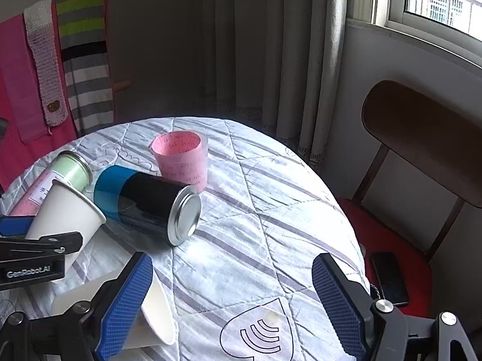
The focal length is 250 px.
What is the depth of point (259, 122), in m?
1.044
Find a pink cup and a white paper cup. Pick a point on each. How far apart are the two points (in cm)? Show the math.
Pink cup: pixel (184, 161), depth ≈ 27.5 cm
White paper cup: pixel (66, 211), depth ≈ 19.3 cm
Offset in the image plane ≈ 11.0 cm
Depth offset = 27.5 - 19.3 = 8.2 cm
Straight-line distance = √(offset in the image plane² + depth offset²) = √(11.0² + 8.2²) = 13.7 cm
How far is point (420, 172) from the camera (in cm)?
54.8
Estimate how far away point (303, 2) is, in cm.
56.4
